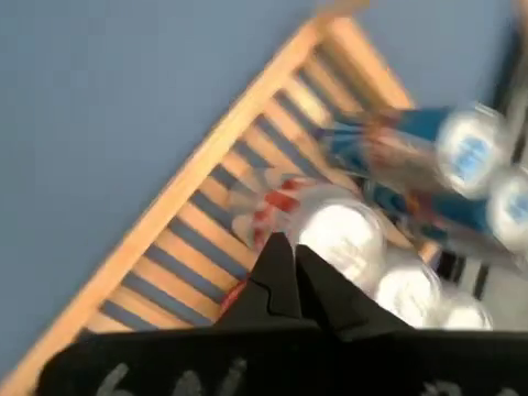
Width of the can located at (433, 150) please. 4.9 cm
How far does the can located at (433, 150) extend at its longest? 12.4 cm
